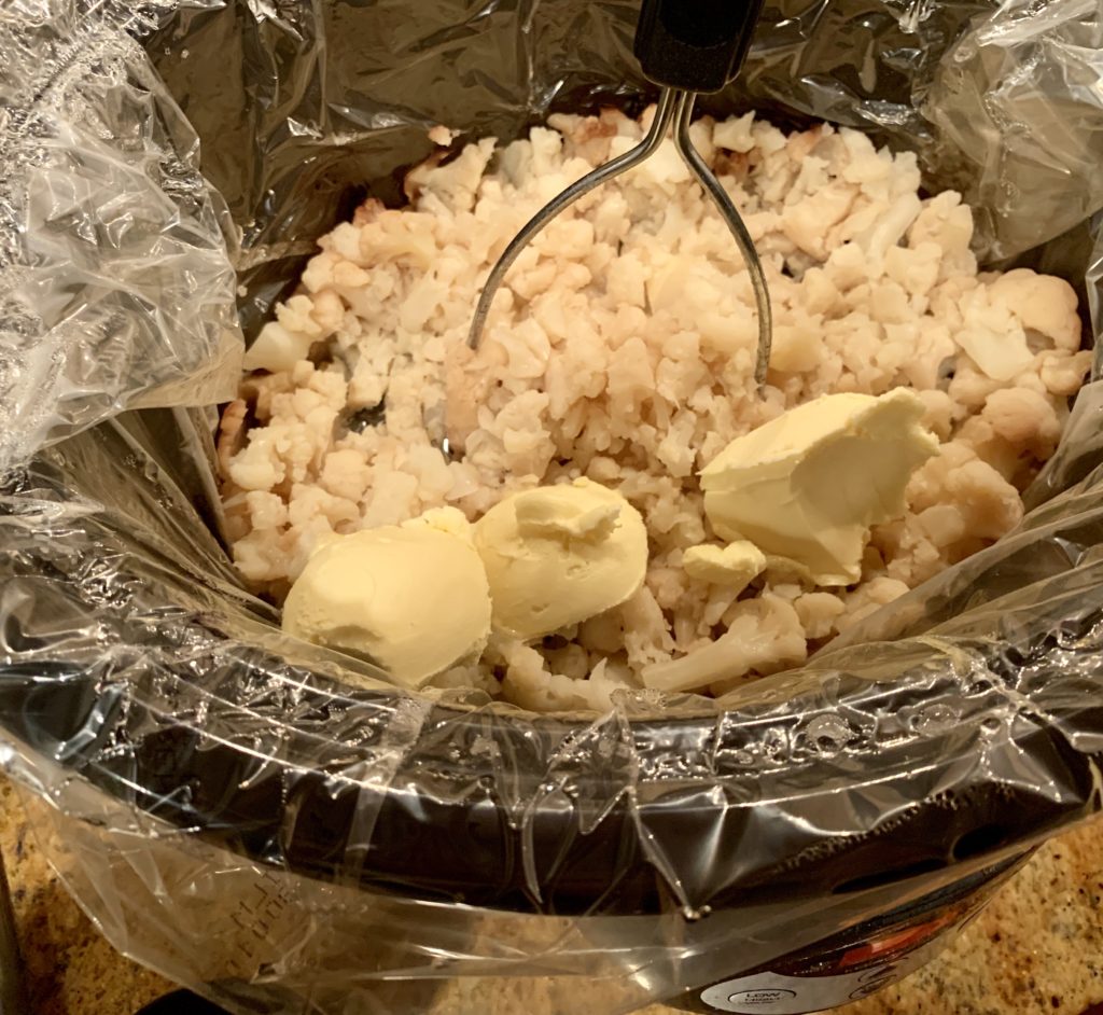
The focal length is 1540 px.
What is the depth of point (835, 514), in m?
0.440
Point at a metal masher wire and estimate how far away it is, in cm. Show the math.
Location: (617, 166)
Endpoints: (514, 236), (730, 200)
Size in pixels = sqrt((730 - 514)^2 + (236 - 200)^2) = 219 px
True size ≈ 6.6 cm
Distance from the camera = focal length * true size / size in pixels = 1540 * 6.6 / 219 = 46.4 cm
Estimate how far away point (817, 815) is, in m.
0.334
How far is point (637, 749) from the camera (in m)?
0.350
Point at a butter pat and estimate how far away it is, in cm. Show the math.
Location: (820, 478)
Endpoints: (716, 529), (923, 428)
Size in pixels = sqrt((923 - 716)^2 + (529 - 428)^2) = 230 px
True size ≈ 6.5 cm
Distance from the camera = focal length * true size / size in pixels = 1540 * 6.5 / 230 = 43.5 cm
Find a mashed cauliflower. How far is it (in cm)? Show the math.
Location: (644, 376)
Endpoints: (227, 416), (1088, 357)
Size in pixels = sqrt((1088 - 227)^2 + (416 - 357)^2) = 863 px
True size ≈ 26.9 cm
Distance from the camera = focal length * true size / size in pixels = 1540 * 26.9 / 863 = 48.0 cm
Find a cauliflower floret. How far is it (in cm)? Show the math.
Location: (737, 649)
Endpoints: (646, 686), (798, 620)
Size in pixels = sqrt((798 - 646)^2 + (686 - 620)^2) = 166 px
True size ≈ 4.7 cm
Distance from the camera = focal length * true size / size in pixels = 1540 * 4.7 / 166 = 43.6 cm
